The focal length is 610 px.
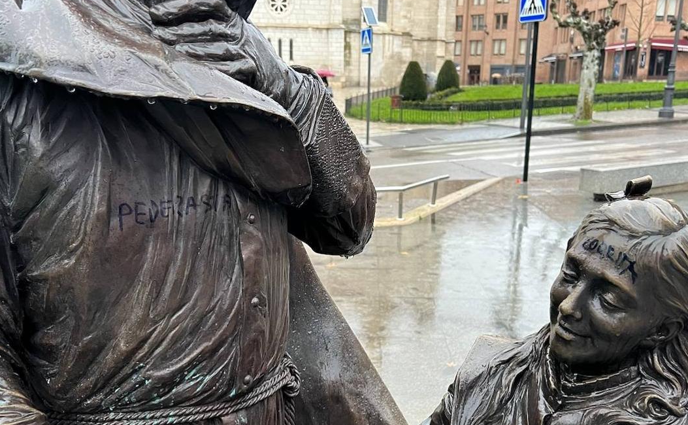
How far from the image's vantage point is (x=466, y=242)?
7.10 meters

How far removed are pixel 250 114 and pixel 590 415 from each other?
3.26ft

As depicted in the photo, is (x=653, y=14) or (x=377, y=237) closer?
(x=377, y=237)

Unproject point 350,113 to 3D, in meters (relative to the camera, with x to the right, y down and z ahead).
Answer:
(0.27, -4.03, 24.83)

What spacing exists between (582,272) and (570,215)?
732 cm

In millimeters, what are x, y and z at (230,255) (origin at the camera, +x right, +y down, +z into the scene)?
(-206, 78, 1116)

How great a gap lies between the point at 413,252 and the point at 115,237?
5818 mm

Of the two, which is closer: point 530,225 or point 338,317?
point 338,317

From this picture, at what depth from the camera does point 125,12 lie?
1.01 meters

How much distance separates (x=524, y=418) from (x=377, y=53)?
40.2 metres

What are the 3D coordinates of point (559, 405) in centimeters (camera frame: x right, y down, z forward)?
(50, 44, 141)

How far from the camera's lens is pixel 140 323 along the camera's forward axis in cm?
105

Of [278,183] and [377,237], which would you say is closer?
[278,183]

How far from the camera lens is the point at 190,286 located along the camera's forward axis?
3.55ft

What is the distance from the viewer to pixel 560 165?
12.4m

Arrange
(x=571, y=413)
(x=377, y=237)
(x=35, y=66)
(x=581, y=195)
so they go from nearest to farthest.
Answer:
(x=35, y=66) < (x=571, y=413) < (x=377, y=237) < (x=581, y=195)

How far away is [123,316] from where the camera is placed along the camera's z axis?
1.04 m

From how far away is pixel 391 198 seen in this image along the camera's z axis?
959 cm

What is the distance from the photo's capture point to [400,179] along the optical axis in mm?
11163

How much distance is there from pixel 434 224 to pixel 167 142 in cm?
699

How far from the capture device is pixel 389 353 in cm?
448

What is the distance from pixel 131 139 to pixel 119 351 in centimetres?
36

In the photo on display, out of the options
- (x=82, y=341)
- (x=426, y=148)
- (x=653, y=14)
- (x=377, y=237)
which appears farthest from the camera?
(x=653, y=14)
